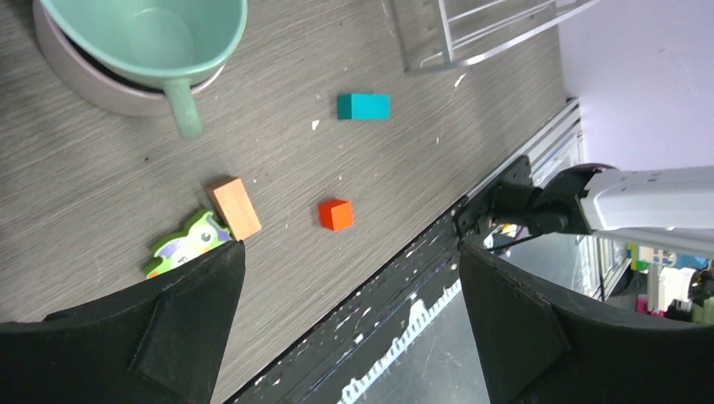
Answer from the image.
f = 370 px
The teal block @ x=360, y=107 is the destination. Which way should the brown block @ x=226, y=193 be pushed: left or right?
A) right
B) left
A) right
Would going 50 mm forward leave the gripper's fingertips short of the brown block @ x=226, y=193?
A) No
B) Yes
B) Yes
